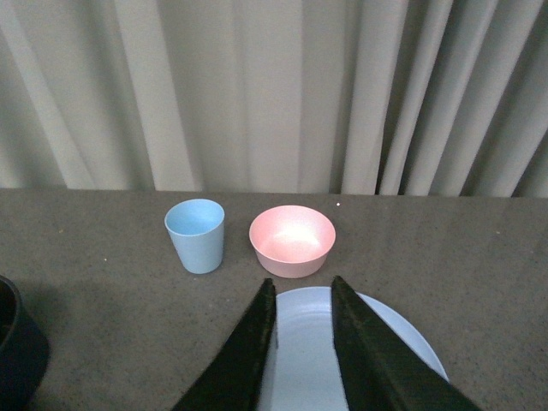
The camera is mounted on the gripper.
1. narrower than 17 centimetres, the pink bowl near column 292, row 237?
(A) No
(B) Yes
(B) Yes
